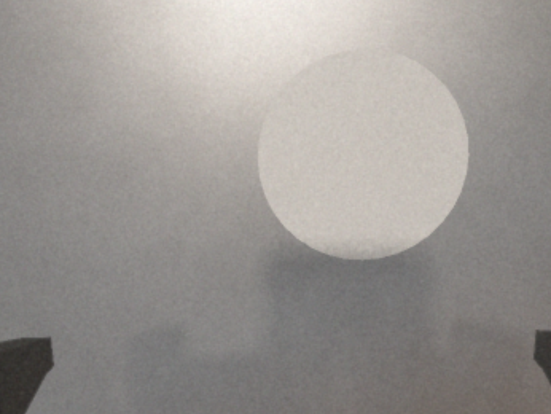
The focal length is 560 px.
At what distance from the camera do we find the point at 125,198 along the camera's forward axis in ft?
0.791

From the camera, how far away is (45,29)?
23.0cm

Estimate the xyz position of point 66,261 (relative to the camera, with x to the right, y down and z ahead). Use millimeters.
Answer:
(-92, 24, 247)

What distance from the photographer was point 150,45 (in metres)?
0.229

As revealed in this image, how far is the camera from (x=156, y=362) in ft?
0.834

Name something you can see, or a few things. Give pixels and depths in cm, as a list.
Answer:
- coaster [363, 153]: 22.9 cm

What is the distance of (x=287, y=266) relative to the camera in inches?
9.58

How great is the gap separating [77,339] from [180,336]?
0.155 ft

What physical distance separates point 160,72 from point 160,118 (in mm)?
19

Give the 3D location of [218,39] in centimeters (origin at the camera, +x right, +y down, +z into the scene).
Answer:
(-2.3, -6.8, 22.8)

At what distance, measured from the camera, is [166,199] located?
240mm

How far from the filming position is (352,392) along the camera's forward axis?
253 millimetres

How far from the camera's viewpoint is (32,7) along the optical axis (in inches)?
9.00
